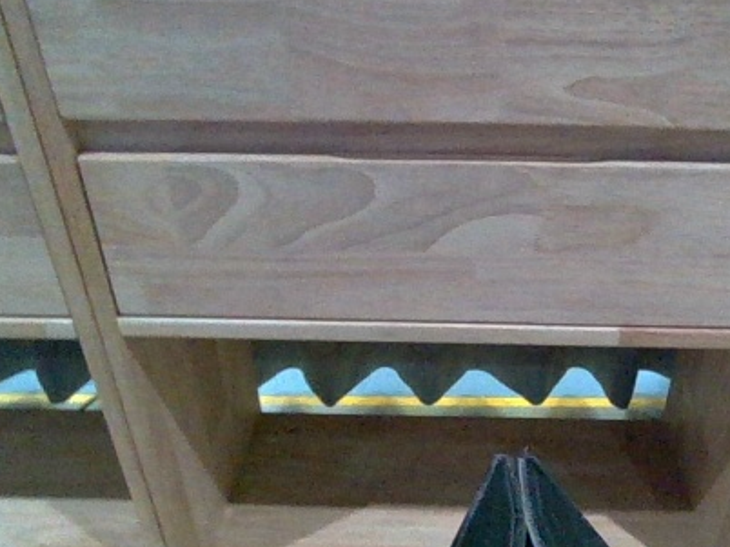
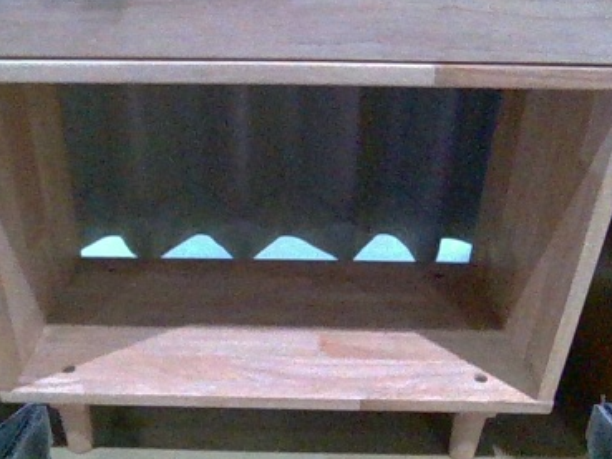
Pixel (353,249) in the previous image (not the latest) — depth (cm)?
53.4
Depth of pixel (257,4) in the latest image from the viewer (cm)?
48.5
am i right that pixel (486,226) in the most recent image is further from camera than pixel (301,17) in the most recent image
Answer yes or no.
yes
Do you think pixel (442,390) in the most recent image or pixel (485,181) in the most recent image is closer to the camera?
pixel (442,390) in the most recent image
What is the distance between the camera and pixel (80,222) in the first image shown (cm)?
55.3
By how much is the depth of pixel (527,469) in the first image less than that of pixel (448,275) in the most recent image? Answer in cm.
81.4
